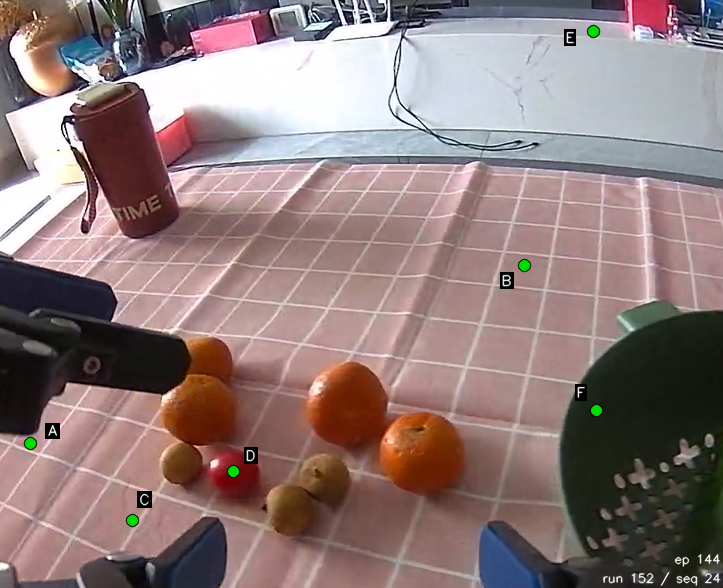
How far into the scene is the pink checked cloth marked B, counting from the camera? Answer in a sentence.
The pink checked cloth marked B sits about 0.459m away.

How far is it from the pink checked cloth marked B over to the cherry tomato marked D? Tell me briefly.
Somewhere around 0.273m.

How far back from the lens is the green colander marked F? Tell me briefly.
Approximately 0.251m.

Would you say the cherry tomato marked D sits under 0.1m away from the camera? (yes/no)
No.

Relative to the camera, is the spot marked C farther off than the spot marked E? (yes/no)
No.

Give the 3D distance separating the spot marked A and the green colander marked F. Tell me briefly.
Close to 0.380m.

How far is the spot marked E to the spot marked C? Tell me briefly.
Close to 1.691m.

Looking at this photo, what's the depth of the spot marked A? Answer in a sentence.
I'd say 0.388m.

